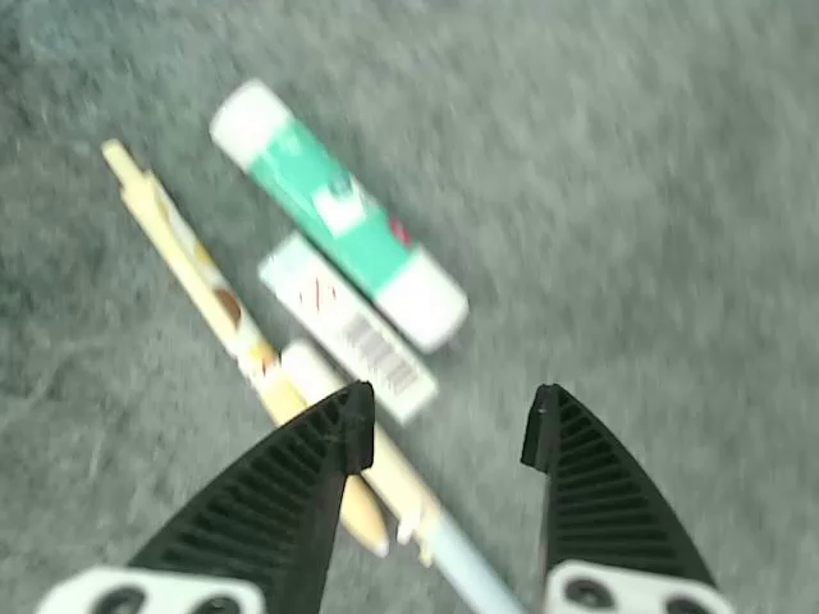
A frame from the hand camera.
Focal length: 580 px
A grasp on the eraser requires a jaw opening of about 0.018 m.
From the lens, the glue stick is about 0.159 m away.
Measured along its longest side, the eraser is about 0.067 m.
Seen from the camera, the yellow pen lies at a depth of 0.167 m.
